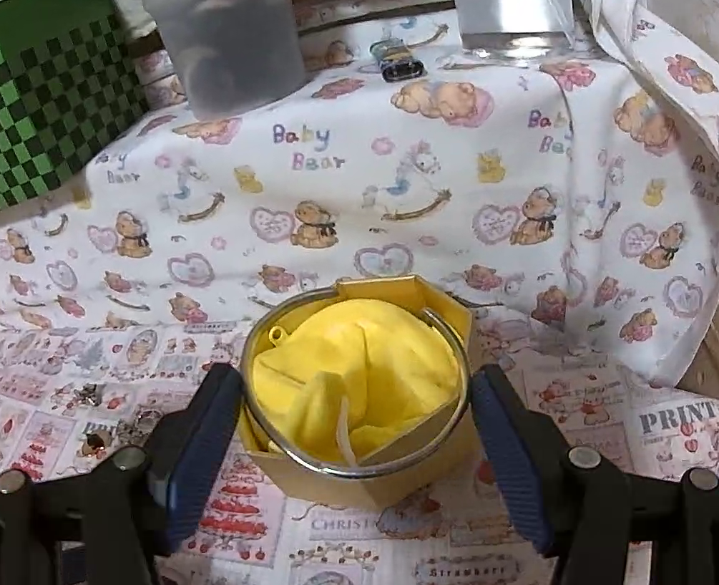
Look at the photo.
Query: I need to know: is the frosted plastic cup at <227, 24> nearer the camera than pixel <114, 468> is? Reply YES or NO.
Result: NO
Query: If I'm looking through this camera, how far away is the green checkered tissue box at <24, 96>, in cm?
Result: 18.3 cm or so.
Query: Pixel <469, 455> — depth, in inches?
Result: The camera is 7.7 in from pixel <469, 455>.
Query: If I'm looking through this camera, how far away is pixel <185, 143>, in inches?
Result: It's 8.8 in away.
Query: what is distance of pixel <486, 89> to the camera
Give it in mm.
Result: Approximately 186 mm.
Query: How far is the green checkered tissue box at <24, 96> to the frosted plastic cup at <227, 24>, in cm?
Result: Roughly 13.2 cm.
